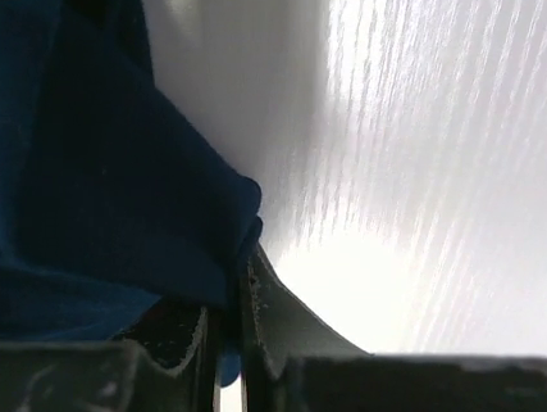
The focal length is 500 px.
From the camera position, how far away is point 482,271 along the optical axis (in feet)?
0.54

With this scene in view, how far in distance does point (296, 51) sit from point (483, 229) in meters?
0.08

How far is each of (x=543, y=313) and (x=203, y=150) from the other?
0.14 m

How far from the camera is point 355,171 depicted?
13.4 centimetres

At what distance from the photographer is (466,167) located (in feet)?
0.44

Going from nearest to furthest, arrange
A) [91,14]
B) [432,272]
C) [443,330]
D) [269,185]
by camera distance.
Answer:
[91,14] < [269,185] < [432,272] < [443,330]

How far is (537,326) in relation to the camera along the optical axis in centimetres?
18.5

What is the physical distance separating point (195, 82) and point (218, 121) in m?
0.01

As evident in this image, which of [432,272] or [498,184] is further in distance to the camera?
[432,272]

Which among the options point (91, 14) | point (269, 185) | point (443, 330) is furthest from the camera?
point (443, 330)

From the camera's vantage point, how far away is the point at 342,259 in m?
0.16

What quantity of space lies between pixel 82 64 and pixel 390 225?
0.09m

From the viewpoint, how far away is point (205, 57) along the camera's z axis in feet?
0.36

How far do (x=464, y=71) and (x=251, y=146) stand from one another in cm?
5.3

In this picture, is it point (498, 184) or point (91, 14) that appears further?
point (498, 184)

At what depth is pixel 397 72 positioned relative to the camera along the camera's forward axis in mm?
115

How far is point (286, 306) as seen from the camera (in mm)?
95

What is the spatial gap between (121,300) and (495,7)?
0.13 metres

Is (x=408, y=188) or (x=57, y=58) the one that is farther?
(x=408, y=188)

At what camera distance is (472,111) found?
0.12 metres

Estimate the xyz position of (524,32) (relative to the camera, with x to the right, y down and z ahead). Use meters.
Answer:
(0.055, -0.038, 0.109)

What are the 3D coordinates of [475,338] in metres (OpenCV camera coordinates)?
(0.074, 0.048, 0.189)

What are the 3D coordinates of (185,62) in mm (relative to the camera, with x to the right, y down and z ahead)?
(-20, -32, 111)
